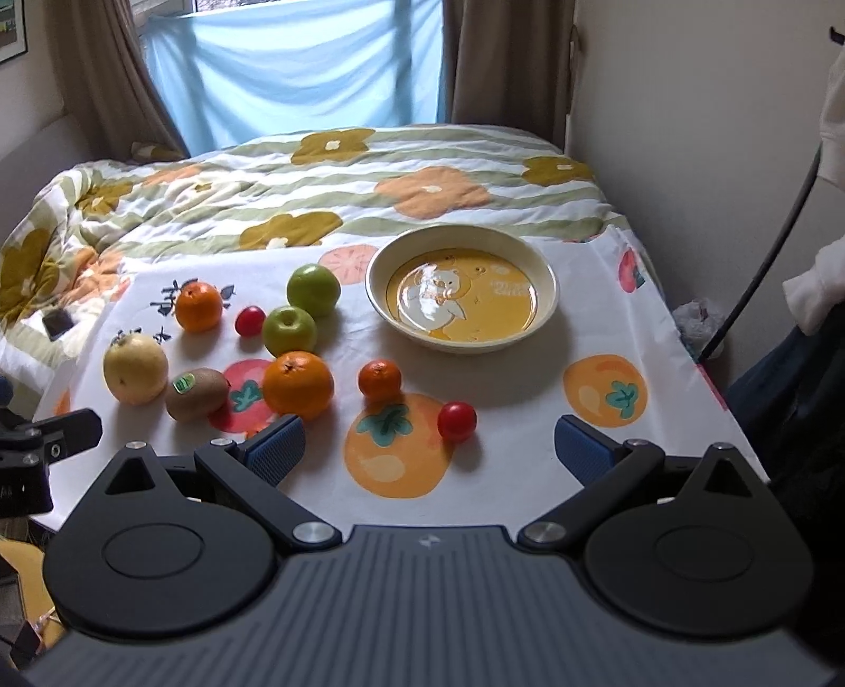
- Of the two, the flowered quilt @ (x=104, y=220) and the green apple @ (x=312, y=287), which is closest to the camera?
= green apple
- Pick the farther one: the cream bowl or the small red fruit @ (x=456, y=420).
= cream bowl
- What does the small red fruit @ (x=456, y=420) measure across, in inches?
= 1.2
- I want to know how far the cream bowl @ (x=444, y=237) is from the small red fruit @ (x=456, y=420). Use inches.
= 9.9
